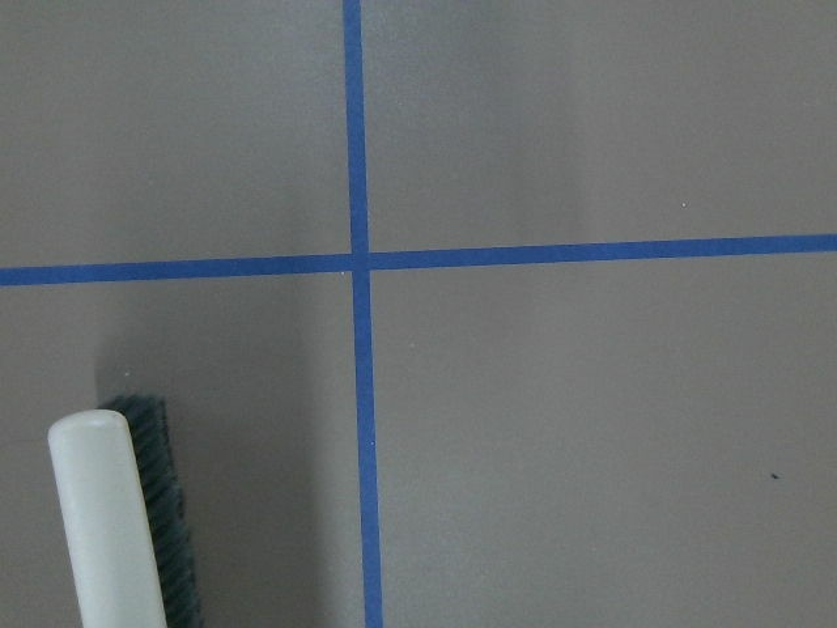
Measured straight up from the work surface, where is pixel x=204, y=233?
About 0 cm
